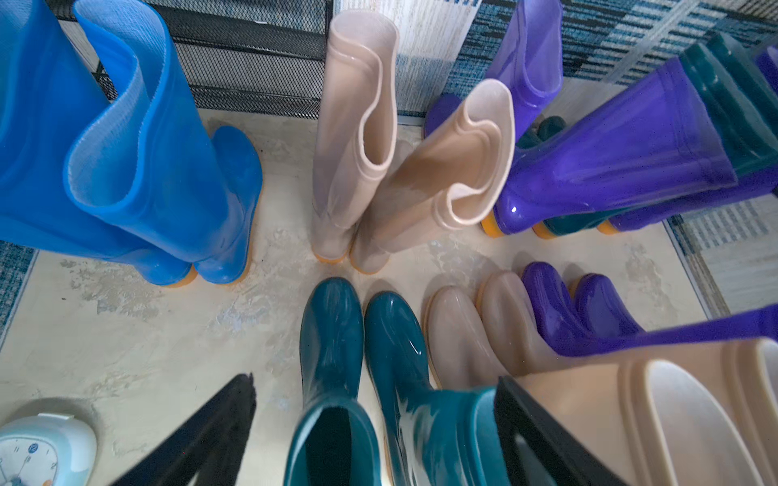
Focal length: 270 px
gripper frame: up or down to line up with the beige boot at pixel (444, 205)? up
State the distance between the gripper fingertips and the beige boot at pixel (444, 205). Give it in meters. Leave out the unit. 0.123
